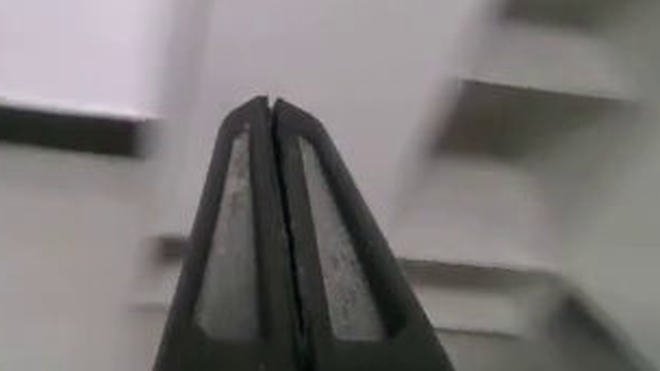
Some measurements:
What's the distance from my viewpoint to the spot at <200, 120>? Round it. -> 21 inches.
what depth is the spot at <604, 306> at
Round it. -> 28 inches.
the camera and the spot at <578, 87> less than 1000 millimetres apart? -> Yes.
